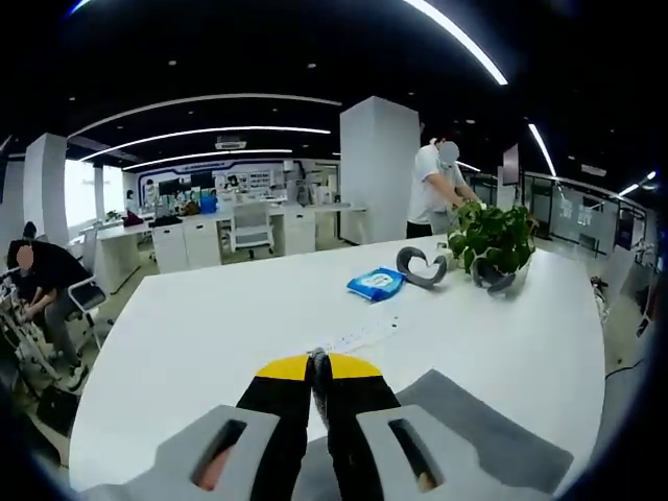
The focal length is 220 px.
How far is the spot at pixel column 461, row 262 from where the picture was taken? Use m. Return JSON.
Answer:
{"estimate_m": 0.706}
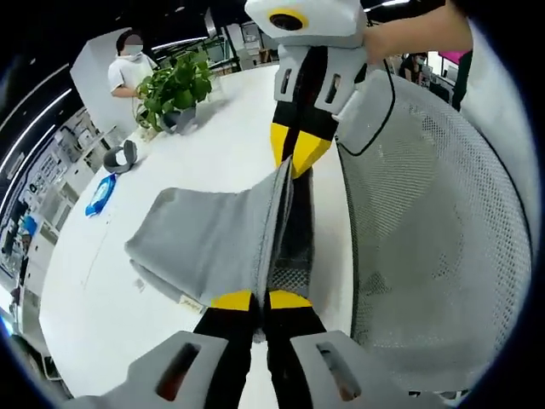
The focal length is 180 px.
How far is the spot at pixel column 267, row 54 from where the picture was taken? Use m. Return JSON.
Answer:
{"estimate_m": 5.092}
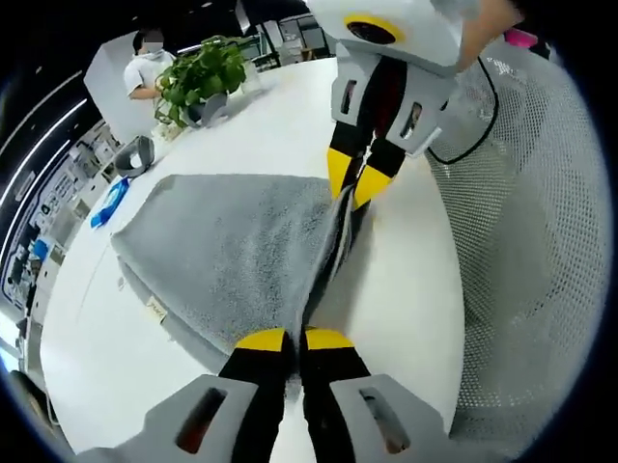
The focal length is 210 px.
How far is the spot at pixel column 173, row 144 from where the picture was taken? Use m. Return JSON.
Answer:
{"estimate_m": 0.544}
